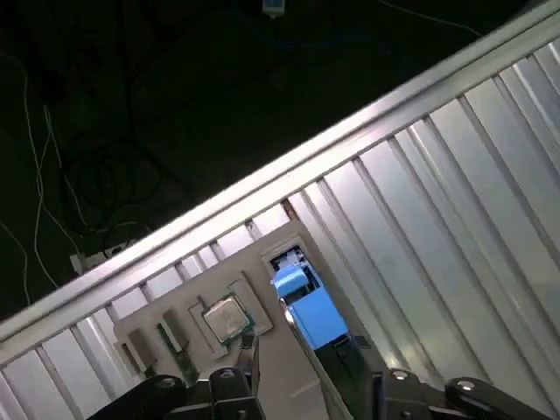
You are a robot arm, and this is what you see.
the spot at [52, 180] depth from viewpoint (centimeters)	118
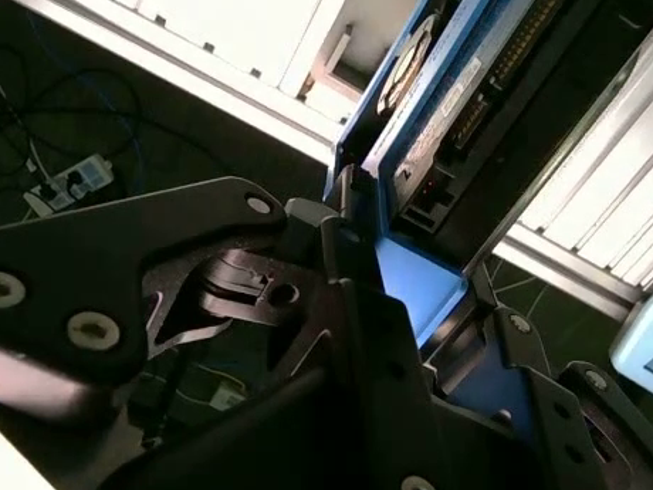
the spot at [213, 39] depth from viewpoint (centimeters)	44
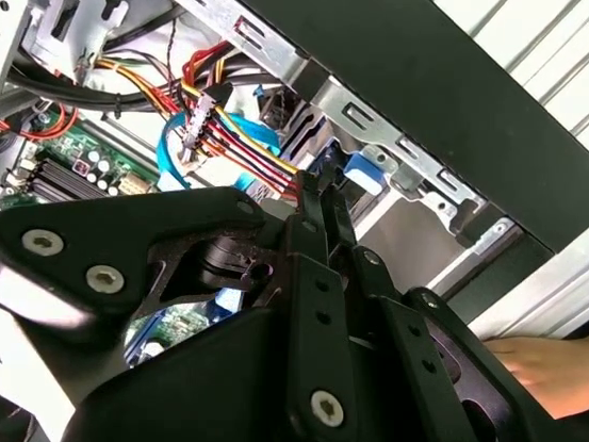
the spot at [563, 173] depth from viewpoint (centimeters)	16
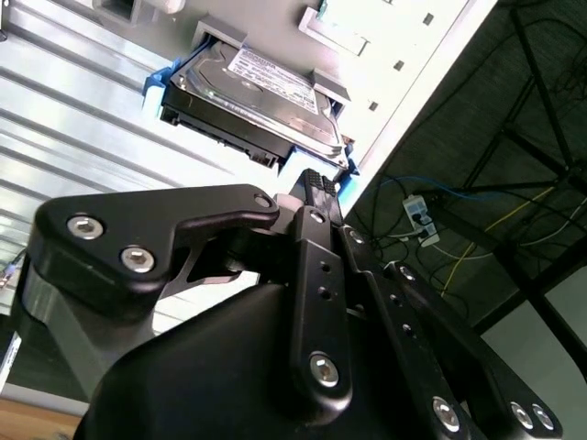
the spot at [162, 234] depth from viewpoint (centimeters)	8
